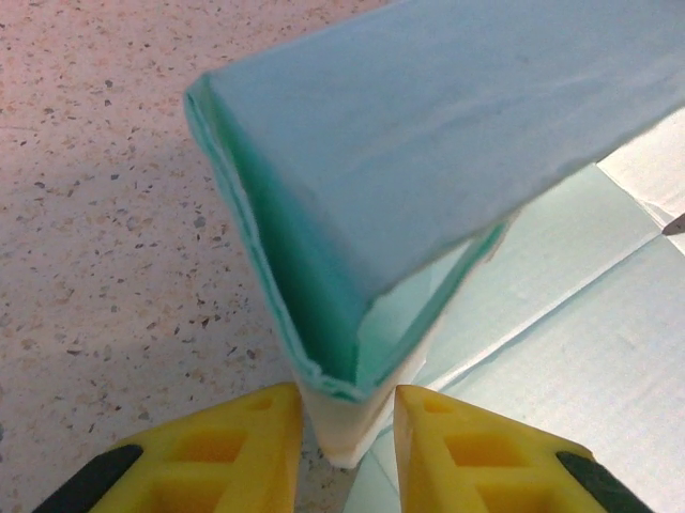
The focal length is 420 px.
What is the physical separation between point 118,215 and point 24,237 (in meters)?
0.031

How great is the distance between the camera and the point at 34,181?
0.154 m

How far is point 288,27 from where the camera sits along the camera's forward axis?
21.7cm

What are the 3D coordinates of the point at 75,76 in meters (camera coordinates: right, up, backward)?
(-0.117, 0.079, -0.181)

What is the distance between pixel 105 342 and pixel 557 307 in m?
0.158

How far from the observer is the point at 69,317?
0.132 metres

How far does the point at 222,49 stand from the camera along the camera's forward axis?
0.663ft

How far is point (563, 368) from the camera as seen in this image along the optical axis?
14.6 cm

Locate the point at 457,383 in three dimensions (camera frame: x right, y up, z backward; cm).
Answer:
(3.9, -4.3, -14.1)

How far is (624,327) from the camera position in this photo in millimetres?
155

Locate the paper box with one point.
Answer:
(353,267)

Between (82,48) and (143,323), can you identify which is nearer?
(143,323)

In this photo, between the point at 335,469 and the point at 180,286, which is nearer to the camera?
the point at 335,469

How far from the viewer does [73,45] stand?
0.622 ft

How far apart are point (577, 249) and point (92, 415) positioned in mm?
182

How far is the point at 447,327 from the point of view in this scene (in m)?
0.148

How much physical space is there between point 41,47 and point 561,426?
0.860 ft

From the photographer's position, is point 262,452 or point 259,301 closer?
point 262,452
